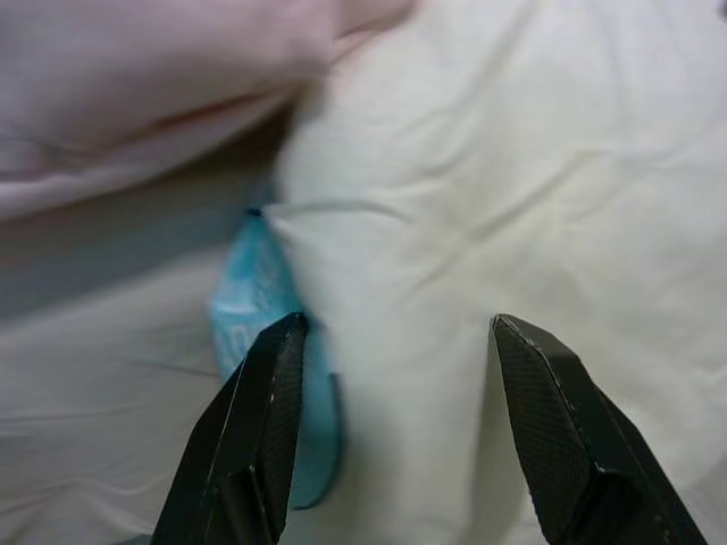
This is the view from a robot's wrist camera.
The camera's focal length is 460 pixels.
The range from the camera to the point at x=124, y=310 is 139 millimeters.
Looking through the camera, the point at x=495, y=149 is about 114 millimeters away.
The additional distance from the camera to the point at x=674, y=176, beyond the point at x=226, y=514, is 62 millimeters.
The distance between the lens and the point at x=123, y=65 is 72 millimeters.
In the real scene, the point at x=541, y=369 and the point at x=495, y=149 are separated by 57 millimeters, point to point.
